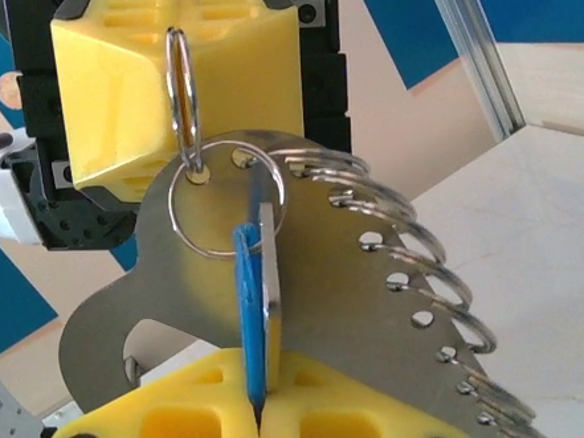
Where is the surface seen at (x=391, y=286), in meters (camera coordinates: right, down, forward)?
(0.019, 0.013, 0.103)

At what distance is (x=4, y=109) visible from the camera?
674 millimetres

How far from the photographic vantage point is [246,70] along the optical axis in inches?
3.65

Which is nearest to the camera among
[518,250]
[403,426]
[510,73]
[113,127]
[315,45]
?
[403,426]

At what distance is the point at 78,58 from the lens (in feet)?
0.307

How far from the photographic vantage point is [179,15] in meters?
0.105

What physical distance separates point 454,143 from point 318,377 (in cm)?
84.4

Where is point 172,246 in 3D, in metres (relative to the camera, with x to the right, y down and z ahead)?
(-0.024, 0.005, 0.102)

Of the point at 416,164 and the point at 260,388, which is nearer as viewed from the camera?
the point at 260,388

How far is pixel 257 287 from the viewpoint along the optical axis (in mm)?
71

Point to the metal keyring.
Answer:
(425, 287)

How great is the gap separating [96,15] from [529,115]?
33.27 inches

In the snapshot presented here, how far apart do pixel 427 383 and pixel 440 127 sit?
79.2 centimetres

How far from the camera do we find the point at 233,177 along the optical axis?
0.094 metres

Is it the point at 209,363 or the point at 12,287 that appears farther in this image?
the point at 12,287

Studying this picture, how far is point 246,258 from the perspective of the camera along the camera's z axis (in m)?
0.074

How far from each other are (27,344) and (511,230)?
27.89 inches

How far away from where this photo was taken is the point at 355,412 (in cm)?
7.3
